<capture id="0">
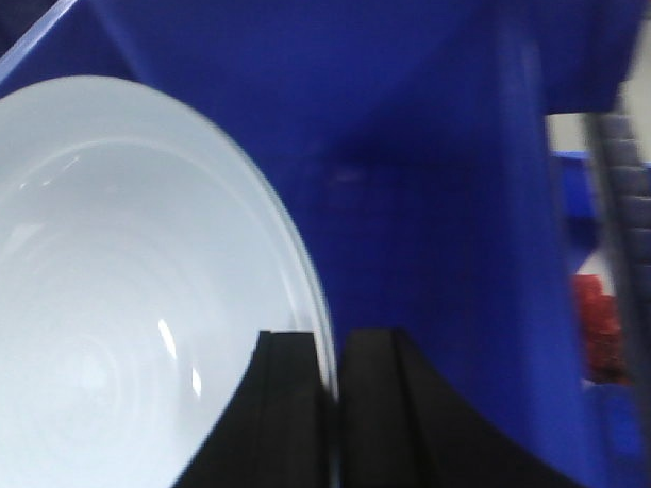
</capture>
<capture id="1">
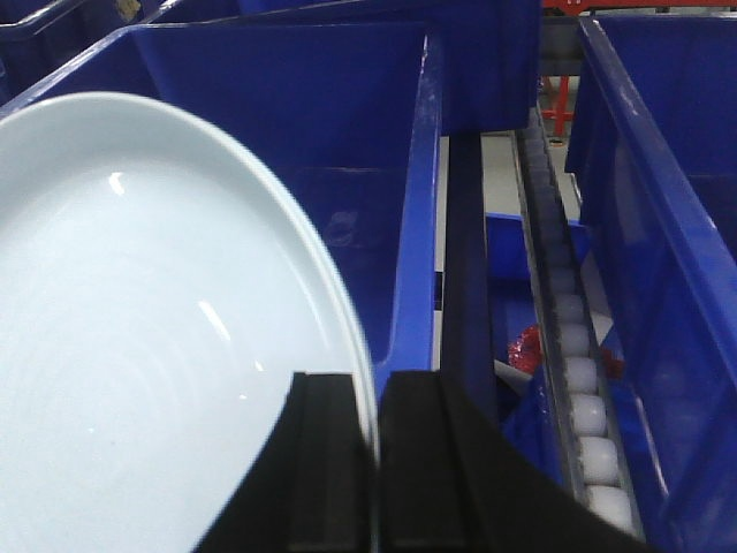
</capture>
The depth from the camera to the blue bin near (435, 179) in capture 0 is 489 millimeters.
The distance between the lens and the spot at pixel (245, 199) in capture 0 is 141 millimeters.
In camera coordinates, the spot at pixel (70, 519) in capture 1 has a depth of 157 millimeters.
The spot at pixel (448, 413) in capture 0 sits 83 millimeters from the camera.
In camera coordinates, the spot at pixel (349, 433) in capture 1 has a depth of 94 millimeters.
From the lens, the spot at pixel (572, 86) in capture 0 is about 448 millimeters away.
